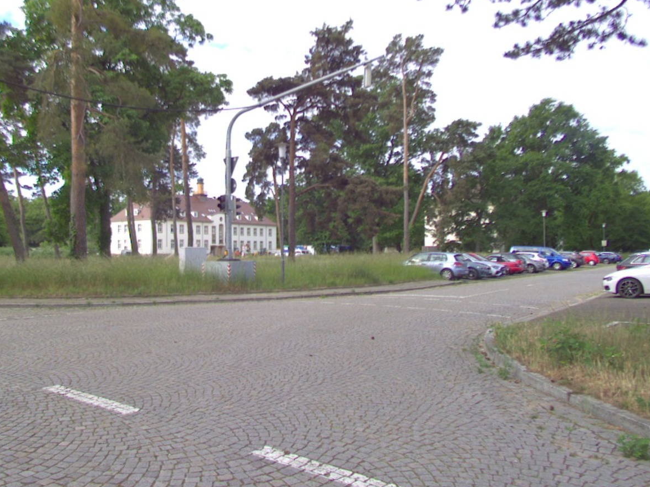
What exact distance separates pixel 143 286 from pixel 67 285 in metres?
2.55

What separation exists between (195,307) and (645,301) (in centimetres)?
1375

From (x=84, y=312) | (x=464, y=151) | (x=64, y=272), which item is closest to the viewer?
(x=84, y=312)

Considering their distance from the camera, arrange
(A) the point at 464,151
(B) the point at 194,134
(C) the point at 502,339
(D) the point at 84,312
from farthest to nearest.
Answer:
(A) the point at 464,151, (B) the point at 194,134, (D) the point at 84,312, (C) the point at 502,339

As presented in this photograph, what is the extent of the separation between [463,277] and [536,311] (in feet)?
45.9

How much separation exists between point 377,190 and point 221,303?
56.8 feet

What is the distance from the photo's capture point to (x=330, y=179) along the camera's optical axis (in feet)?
118

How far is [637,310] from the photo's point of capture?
1570cm

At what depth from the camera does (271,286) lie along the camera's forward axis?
20309 millimetres

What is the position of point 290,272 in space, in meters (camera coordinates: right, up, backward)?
(-1.43, -1.15, -22.77)

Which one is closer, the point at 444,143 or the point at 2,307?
the point at 2,307

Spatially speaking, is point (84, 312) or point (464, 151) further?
point (464, 151)

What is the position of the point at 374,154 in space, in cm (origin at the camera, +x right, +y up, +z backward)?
(661, 1212, -7897)

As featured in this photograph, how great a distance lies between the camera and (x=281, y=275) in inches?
820

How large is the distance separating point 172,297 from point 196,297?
2.70 ft

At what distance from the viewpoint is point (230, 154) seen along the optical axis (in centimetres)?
2030

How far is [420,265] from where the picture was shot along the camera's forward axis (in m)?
29.6

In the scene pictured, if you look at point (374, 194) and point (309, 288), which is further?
point (374, 194)

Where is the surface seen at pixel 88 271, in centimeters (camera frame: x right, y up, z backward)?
(-806, -94, -1799)

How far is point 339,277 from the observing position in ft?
75.8

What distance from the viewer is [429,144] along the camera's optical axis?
78327mm

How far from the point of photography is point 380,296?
21.5 m

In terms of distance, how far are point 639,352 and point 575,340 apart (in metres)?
0.63
